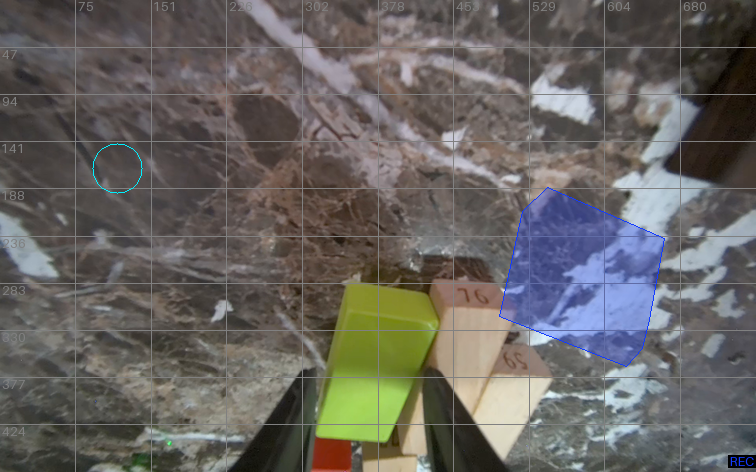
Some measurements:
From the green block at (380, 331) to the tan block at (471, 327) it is 3.0 cm.
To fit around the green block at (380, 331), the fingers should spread 3.0 cm.
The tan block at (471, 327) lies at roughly 8.6 cm from the camera.
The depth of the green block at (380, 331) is 8.0 cm.
